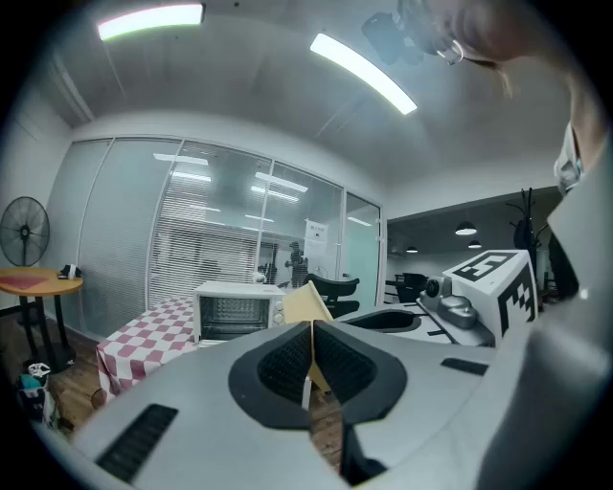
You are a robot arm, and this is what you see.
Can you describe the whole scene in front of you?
I'm in a room with long ceiling lights and a wall of glass panels with blinds. A white toaster oven stands near a red and white checkered cloth, with a round table and a black fan off to the left. On the right there is a white object with black square marker patterns, and a person is partly visible at the upper right.
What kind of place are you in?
An indoor office-like room
is the camera less than 12 feet away from the spot at pixel (407, 206)
(Y/N)
Y
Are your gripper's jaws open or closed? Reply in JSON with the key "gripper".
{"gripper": "closed"}
The point at (306, 304) — depth?
approximately 0.5 feet
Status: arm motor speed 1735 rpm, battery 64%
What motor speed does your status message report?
My arm motor speed is reported as 1735 rpm.
